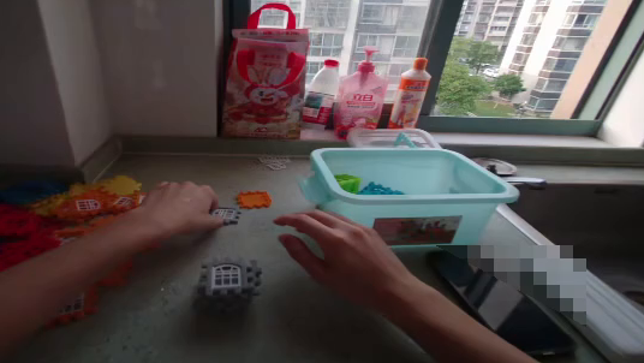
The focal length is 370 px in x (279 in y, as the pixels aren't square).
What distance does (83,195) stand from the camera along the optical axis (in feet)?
1.797

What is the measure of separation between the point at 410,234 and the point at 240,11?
0.624 meters

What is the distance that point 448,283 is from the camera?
49.7 centimetres

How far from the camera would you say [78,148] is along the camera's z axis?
58.2cm

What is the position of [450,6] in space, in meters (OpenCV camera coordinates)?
(0.263, -0.477, 0.740)

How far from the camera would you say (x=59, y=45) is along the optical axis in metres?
0.455

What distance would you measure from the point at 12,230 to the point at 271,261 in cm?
34.9

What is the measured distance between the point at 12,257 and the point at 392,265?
0.448 metres

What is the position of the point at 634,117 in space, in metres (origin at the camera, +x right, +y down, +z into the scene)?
(0.688, -0.201, 0.933)

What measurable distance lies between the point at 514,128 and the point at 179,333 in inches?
36.91

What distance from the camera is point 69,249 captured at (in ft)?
1.082

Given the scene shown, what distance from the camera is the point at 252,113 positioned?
0.717 metres

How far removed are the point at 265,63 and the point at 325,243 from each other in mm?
447

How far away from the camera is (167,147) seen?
74.5 centimetres

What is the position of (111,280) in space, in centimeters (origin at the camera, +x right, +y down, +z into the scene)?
(-24.4, 14.9, 42.8)

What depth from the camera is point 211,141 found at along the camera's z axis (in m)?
0.763

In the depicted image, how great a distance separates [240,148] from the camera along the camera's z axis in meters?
0.782
